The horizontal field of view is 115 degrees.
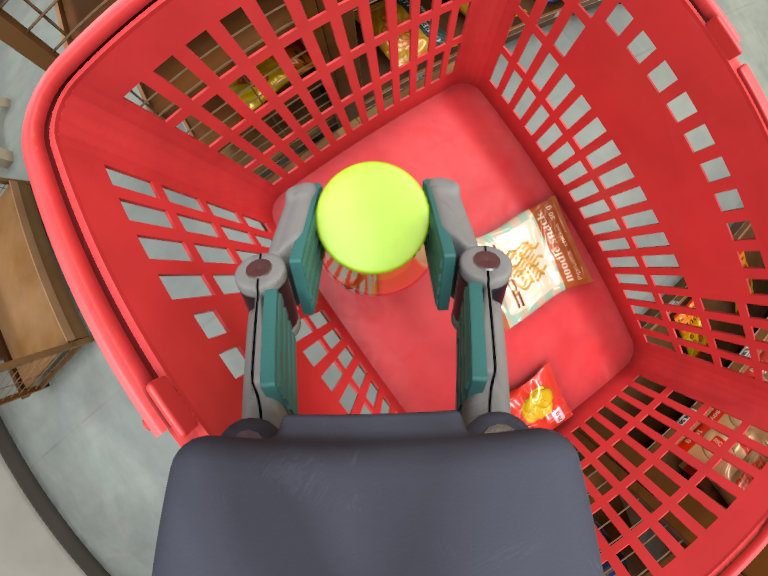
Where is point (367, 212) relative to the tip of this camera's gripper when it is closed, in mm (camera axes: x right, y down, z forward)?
(-2, -4, -12)

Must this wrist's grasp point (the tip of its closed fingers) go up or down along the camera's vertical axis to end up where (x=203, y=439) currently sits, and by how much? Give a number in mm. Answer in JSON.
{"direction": "down", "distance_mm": 47}

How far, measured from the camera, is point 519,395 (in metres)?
0.36

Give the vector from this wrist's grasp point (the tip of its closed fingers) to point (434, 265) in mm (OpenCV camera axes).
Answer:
(20, 14, -13)

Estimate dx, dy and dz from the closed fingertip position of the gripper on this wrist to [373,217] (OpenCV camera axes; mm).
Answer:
(0, -2, -12)

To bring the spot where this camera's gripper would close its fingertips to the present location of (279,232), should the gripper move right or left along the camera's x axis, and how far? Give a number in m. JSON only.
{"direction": "left", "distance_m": 0.029}

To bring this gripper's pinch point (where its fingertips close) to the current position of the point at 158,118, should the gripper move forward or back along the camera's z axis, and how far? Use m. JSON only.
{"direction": "forward", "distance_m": 0.048}

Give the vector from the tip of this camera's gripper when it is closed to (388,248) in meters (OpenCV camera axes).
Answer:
(0.005, 0.008, -0.011)

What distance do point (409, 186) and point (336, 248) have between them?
0.03 metres

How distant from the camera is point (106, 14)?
0.365ft

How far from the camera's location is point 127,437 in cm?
90.2

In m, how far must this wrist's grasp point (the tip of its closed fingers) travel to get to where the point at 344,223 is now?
0.01

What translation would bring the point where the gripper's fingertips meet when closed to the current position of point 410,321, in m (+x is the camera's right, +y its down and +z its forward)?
(0.030, 0.054, 0.238)

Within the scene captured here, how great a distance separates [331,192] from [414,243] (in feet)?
0.10

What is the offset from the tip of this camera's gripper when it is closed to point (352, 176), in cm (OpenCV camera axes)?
(-0.7, -1.6, -1.2)

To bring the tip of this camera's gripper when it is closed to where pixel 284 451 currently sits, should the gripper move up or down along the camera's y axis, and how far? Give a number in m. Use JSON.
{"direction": "down", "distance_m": 0.046}

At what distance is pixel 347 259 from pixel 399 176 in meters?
0.03

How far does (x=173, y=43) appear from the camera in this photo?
14.5cm

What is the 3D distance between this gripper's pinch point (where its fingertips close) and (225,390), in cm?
9.7

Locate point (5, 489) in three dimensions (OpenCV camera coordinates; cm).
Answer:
(-137.7, 73.3, 75.7)
